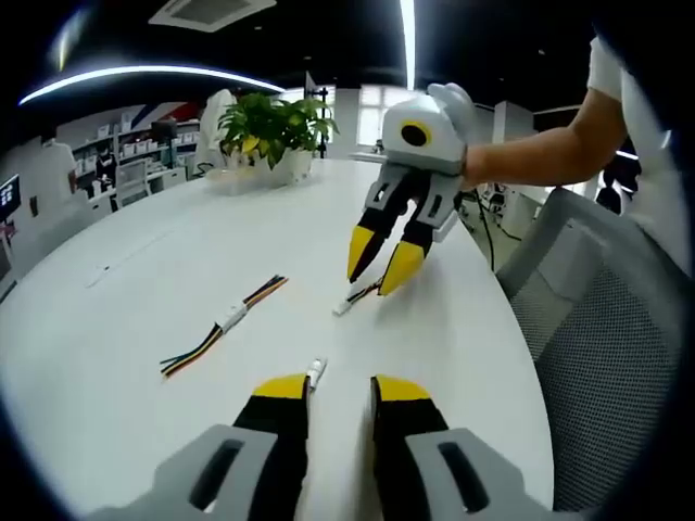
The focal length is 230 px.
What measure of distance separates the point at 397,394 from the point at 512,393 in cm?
12.8

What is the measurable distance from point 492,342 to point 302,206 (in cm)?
44.2

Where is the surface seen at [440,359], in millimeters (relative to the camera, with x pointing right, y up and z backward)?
(78, -73, -166)

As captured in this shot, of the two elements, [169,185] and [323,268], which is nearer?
[323,268]

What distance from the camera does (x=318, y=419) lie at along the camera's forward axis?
0.397ft

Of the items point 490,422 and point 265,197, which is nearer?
point 490,422

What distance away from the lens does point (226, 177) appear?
1.915ft

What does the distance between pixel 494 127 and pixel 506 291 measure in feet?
17.50

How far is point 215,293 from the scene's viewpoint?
0.22 meters

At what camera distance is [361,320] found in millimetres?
203

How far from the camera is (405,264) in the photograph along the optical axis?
0.18m

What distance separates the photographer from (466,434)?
0.05 metres

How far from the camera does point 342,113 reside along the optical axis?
456.8cm

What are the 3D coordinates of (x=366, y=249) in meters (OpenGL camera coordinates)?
(0.018, 0.018, -0.197)

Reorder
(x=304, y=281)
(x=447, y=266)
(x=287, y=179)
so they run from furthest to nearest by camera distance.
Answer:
(x=287, y=179) > (x=447, y=266) > (x=304, y=281)

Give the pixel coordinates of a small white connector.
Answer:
[314, 372]

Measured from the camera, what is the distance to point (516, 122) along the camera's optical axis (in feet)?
9.73

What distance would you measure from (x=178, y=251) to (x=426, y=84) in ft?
18.16
